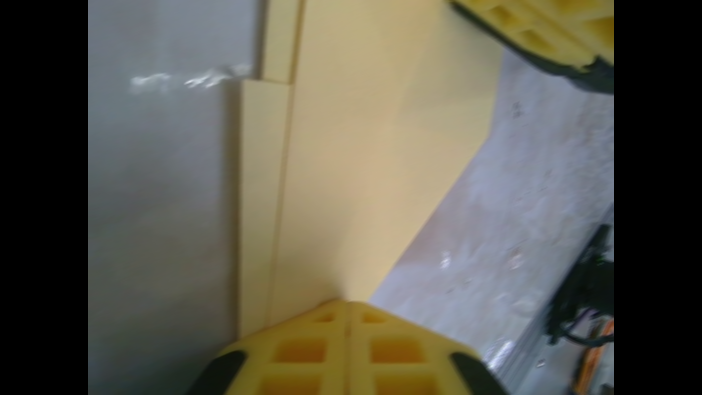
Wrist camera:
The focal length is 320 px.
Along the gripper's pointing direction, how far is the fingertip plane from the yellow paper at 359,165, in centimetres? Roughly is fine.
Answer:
1
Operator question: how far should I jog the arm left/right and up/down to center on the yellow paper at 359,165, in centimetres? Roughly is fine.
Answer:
right by 0, up by 4
